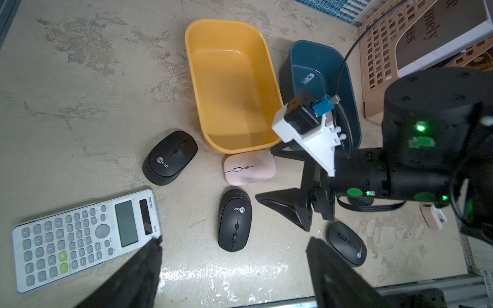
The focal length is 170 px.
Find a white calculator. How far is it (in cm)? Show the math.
Location: (62, 243)
Edges: (74, 209), (93, 265)
Span in the image = sqrt((93 - 74)**2 + (265 - 209)**2) = 59 px
Actual span ~ 7.7 cm
Distance = focal length * actual span / span in the image = 170 * 7.7 / 59 = 22.2 cm
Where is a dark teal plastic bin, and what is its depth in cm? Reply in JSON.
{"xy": [309, 71], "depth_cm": 45.5}
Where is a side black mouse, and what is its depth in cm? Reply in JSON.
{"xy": [346, 242], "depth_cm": 35.8}
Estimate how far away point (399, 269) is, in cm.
41.3
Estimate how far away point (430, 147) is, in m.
0.14
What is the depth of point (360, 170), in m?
0.19
